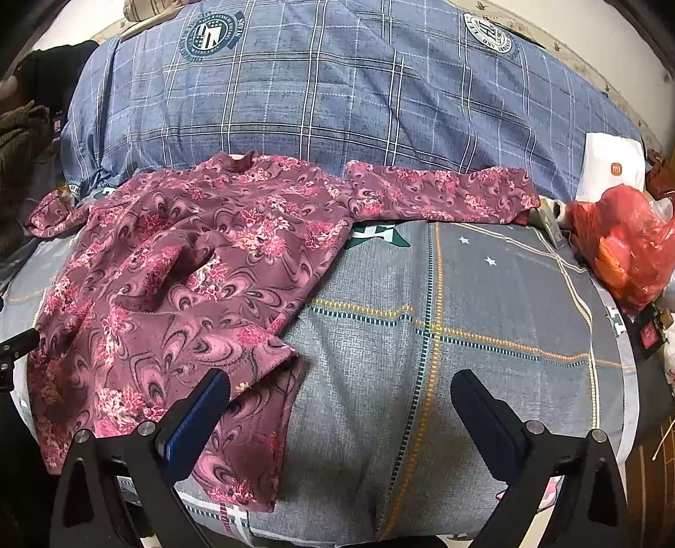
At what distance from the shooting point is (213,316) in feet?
0.561

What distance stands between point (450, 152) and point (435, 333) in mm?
363

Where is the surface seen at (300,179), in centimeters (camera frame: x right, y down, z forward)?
(-6.1, -15.7, 42.8)

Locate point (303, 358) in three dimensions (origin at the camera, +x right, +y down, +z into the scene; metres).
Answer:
(-0.025, 0.064, 0.195)

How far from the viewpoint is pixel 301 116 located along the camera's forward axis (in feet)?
1.322

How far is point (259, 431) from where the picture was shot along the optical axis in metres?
0.146

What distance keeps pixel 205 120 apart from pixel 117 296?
40.4 centimetres

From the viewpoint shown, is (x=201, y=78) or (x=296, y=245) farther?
(x=201, y=78)

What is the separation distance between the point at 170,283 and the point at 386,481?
233 millimetres

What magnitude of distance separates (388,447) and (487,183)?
1.538ft

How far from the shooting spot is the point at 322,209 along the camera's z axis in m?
0.341

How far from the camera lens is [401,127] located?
15.60 inches

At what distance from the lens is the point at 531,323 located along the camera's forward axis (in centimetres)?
22.9

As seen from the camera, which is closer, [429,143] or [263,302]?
[263,302]

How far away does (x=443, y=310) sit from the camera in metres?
0.233

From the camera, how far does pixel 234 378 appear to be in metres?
0.144

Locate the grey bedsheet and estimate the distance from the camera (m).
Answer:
(487, 300), 0.246 m

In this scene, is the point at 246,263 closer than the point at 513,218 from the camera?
Yes
